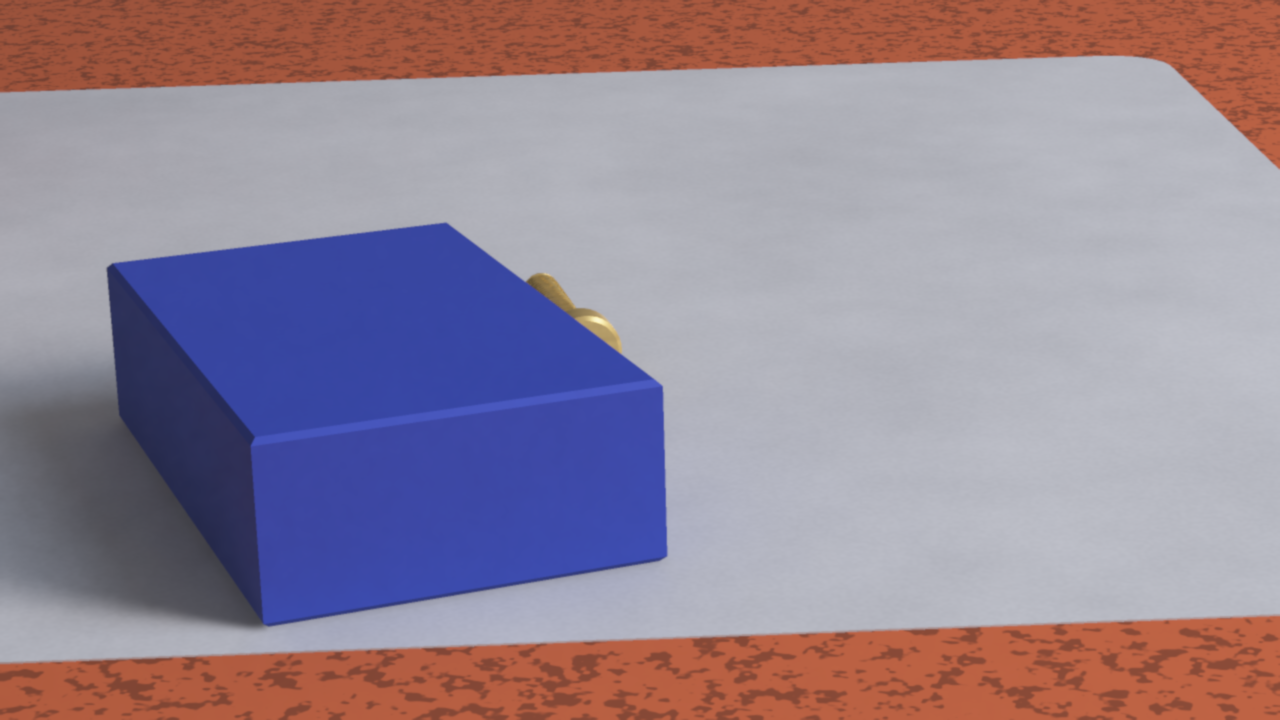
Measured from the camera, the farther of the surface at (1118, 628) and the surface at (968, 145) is the surface at (968, 145).
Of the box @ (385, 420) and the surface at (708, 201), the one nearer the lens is the box @ (385, 420).
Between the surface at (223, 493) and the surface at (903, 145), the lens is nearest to the surface at (223, 493).
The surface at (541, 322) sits 37.9cm from the camera.
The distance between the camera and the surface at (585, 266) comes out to 49.6cm.
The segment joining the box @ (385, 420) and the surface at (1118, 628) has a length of 9.1cm.
